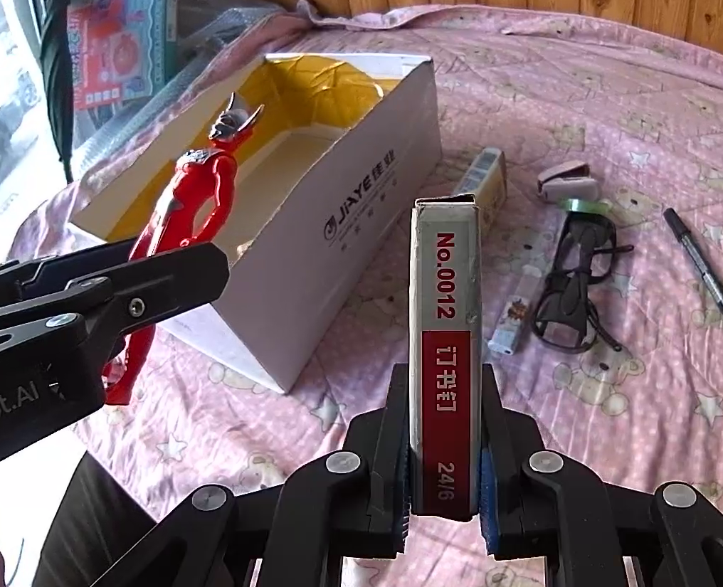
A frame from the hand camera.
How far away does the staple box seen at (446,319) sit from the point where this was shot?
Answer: Roughly 0.089m from the viewpoint.
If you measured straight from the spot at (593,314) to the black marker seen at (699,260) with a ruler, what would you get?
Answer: Estimated: 0.120m.
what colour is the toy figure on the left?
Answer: mostly red with some silver
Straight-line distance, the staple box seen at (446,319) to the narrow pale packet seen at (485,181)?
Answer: That's roughly 0.292m.
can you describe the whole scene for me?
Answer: black grippers are working over a pink patterned cloth, with one holding a small narrow box upright and a toy figure near another on the left. an open white box sits behind them, and a pair of folded black glasses, a pen and a few other small items lie on the right.
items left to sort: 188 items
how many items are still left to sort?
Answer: there are 188 items left to sort.
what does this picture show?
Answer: it shows robot-style grippers holding a small box above a pink cloth, with a toy figure, an open white box and some small items around.
